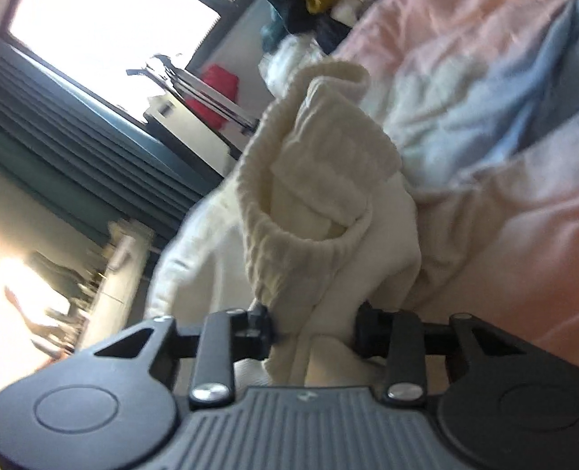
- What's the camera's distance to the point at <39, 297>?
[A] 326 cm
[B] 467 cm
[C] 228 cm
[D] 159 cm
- D
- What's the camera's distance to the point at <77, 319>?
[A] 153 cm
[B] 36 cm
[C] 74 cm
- A
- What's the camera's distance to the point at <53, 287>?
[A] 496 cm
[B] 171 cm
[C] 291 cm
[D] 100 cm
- B
